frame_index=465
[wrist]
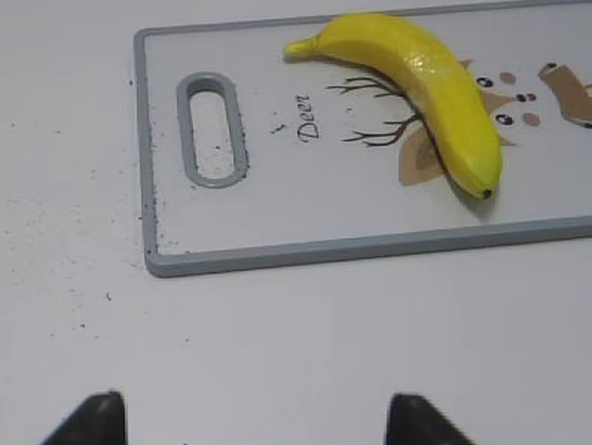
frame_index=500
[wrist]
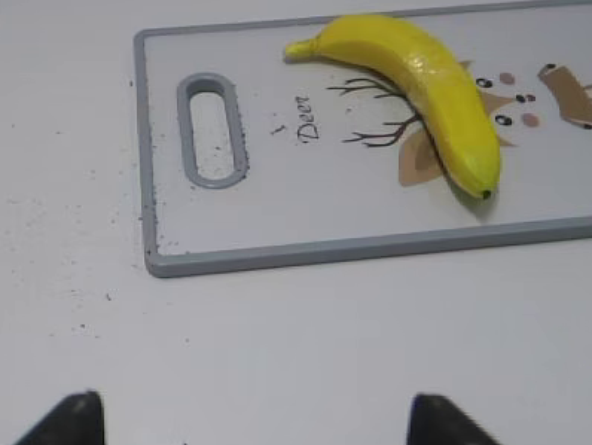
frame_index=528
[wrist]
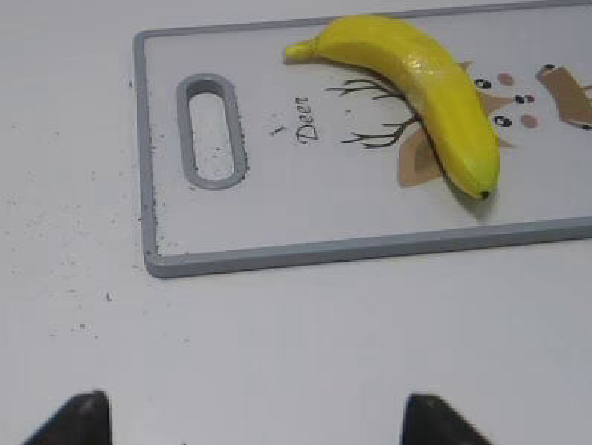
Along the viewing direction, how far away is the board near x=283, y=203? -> 43.7 cm
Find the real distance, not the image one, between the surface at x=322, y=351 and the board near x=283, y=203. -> 10.1 cm
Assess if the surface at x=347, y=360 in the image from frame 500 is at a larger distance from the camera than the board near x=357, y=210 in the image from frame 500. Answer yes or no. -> No
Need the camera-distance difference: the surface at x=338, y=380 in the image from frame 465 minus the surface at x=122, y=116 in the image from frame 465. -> -12.4 cm
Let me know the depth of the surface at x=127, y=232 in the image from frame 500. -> 42.3 cm
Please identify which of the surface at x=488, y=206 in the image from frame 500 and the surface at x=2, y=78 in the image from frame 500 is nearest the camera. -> The surface at x=488, y=206 in the image from frame 500
